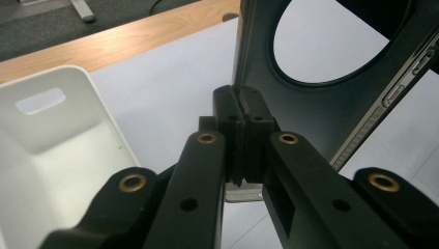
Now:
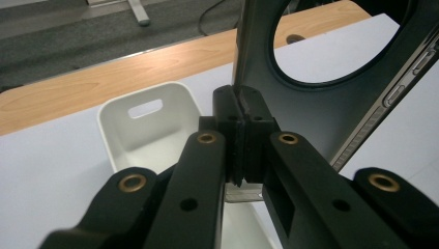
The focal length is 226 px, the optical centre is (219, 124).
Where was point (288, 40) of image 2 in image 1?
[223, 19]
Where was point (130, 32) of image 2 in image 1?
[74, 30]
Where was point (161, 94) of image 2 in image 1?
[54, 83]
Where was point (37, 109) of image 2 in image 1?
out of view
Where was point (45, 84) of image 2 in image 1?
out of view
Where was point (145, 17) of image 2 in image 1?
[89, 12]
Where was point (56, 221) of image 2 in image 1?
out of view
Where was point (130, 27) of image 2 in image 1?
[73, 25]
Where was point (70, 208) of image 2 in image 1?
out of view
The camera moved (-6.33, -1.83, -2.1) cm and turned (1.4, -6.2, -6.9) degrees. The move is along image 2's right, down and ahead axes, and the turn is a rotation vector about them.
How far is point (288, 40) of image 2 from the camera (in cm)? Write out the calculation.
Match in image 1: (223, 19)
Lens distortion: small
Corrected for the turn = (223, 19) rotated by (-1.4, 6.2, 6.9) degrees = (260, 27)
Parallax in x = 260 − 288 = -28 px
Pixels from centre = 260 − 219 = 41 px
Depth = (focal length × move right − pixels from centre × move ahead) ÷ parallax = (226 × (-6.33) − 41 × (-2.1)) ÷ (-28) = (-1430.58 − (-86.1)) ÷ (-28) = -1344.48 ÷ (-28) = 48.0 cm
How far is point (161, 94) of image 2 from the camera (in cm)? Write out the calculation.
Match in image 1: (54, 83)
Lens distortion: small
Corrected for the turn = (54, 83) rotated by (-1.4, 6.2, 6.9) degrees = (95, 75)
Parallax in x = 95 − 161 = -66 px
Pixels from centre = 95 − 219 = -124 px
Depth = (focal length × move right − pixels from centre × move ahead) ÷ parallax = (226 × (-6.33) − (-124) × (-2.1)) ÷ (-66) = (-1430.58 − 260.4) ÷ (-66) = -1690.98 ÷ (-66) = 25.6 cm
